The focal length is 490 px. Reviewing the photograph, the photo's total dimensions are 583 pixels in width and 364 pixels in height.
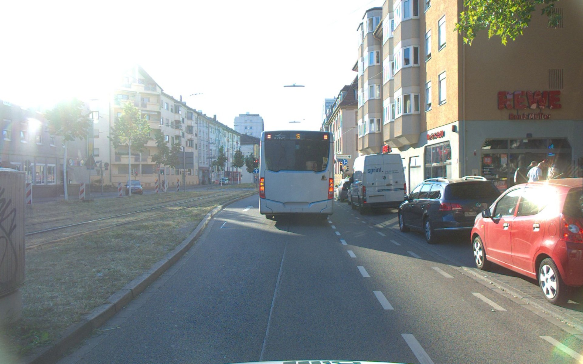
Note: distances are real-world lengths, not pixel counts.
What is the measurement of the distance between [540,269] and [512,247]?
79 centimetres

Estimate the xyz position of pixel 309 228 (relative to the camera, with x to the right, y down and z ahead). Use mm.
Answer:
(437, 1527, 15815)

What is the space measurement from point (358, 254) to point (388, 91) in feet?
84.3

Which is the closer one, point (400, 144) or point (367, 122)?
point (400, 144)

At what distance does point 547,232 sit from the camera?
6.23 meters

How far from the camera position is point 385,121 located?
118 ft

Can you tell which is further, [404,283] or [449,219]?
[449,219]

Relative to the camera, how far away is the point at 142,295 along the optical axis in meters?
6.50

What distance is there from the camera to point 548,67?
77.1ft

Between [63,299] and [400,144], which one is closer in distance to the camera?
[63,299]

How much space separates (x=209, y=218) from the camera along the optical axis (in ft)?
59.4

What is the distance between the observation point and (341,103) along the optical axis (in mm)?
72057

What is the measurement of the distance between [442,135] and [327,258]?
59.0 feet

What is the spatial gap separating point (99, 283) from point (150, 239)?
4765 mm

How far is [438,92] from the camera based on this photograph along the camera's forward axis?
26.4 metres

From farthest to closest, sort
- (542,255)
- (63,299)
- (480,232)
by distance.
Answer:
(480,232), (542,255), (63,299)

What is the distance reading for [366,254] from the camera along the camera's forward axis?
10.3 meters

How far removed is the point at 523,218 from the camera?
22.5 ft

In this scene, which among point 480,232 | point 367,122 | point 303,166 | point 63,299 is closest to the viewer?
point 63,299

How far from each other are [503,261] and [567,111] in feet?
63.0

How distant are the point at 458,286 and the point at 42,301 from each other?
5.52 metres

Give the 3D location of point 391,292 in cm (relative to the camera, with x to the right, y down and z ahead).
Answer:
(133, 151, 687)

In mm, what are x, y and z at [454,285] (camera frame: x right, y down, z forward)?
(2334, 1503, 7230)
